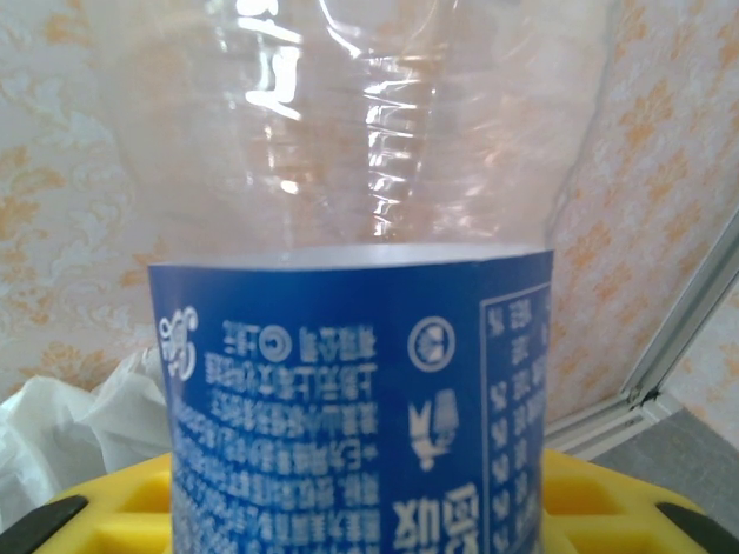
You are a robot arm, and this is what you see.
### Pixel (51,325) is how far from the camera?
0.241 m

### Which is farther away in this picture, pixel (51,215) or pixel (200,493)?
pixel (51,215)

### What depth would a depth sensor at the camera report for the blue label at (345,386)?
0.045 m

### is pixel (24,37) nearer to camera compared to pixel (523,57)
yes

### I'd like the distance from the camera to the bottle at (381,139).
0.266 m

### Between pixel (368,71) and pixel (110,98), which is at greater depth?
pixel (368,71)

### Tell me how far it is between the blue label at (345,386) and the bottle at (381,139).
0.238 m

